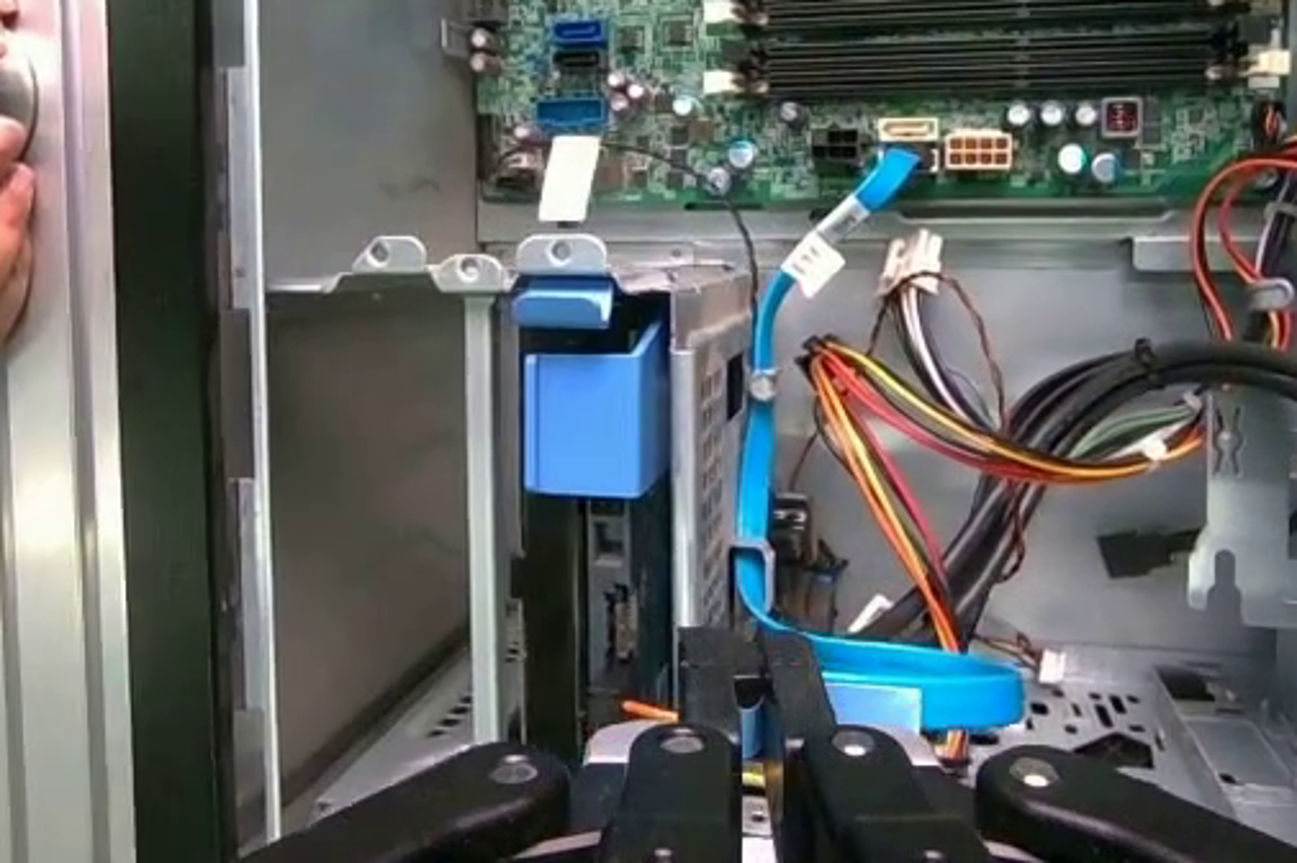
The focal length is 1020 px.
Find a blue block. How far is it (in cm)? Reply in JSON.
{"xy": [597, 407], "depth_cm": 18.7}
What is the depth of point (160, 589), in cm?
18.9
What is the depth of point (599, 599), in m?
0.19
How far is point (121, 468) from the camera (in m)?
0.19
